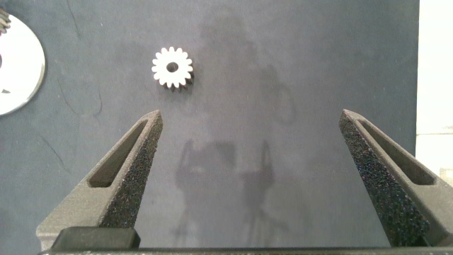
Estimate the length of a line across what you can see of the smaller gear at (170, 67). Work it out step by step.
True size ≈ 4.8 cm
Edge pixels: (152, 67), (192, 67)
Apparent size = 192 - 152 = 40 px
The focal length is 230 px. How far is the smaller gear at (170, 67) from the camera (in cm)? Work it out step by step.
Depth = focal length × true size / apparent size = 230 × 4.8 / 40 = 27.6 cm
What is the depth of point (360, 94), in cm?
33.8
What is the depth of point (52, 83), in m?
0.30
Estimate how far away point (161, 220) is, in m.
0.30
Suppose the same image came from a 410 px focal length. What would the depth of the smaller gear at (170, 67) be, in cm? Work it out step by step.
Depth = focal length × true size / apparent size = 410 × 4.8 / 40 = 49.2 cm
